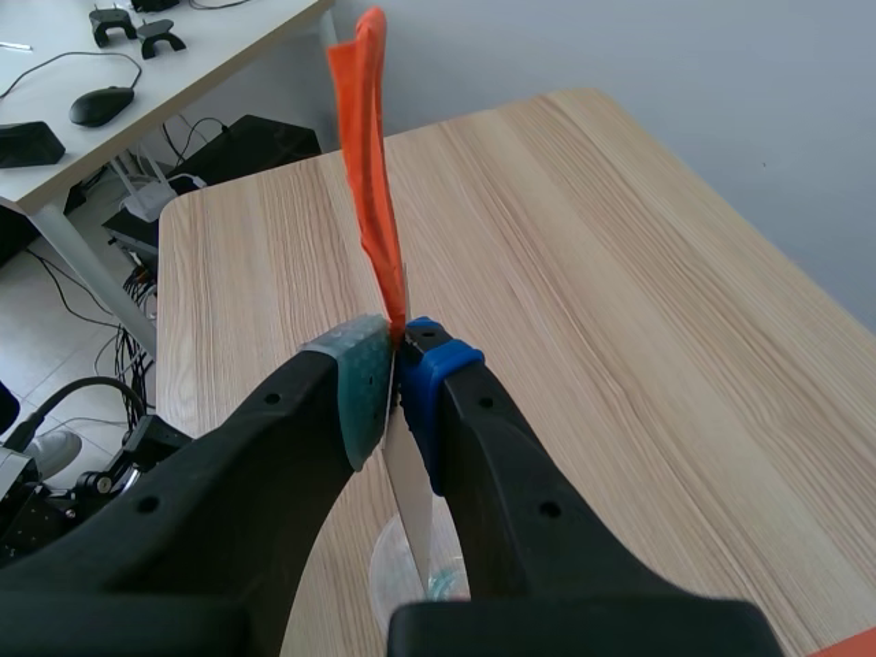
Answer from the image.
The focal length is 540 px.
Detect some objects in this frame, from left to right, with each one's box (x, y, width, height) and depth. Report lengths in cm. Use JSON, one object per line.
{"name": "black plastic box", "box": [0, 122, 66, 46], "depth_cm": 74.5}
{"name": "black computer mouse", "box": [68, 86, 66, 41], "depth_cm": 80.8}
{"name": "black plastic bracket", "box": [137, 19, 49, 41], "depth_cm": 91.5}

